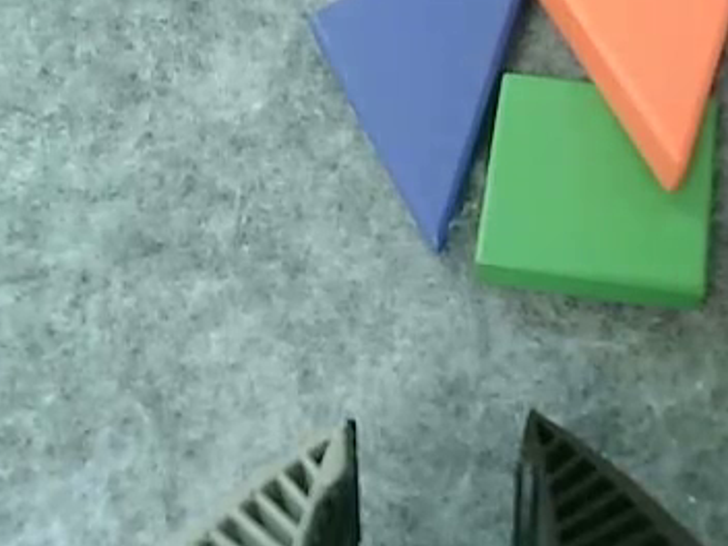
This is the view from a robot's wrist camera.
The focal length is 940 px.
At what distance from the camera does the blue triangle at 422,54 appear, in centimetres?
It's about 15.2 centimetres away.
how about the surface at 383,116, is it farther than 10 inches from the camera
no
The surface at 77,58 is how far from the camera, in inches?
6.5 inches, roughly.
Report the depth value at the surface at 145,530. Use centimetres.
Roughly 14.4 centimetres from the viewpoint.
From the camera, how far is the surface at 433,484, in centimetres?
14.0 centimetres, roughly.
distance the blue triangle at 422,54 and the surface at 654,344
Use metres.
~0.059 metres
